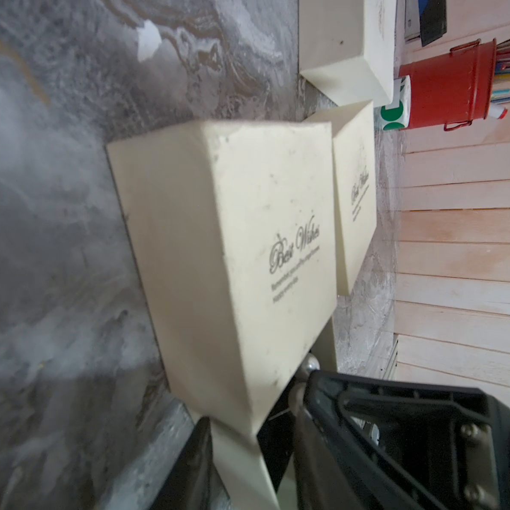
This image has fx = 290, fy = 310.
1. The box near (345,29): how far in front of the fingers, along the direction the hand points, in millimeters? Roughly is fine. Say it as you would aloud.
One hundred nineteen millimetres.
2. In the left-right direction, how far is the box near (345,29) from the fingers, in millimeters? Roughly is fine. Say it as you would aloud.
Forty-seven millimetres to the right.
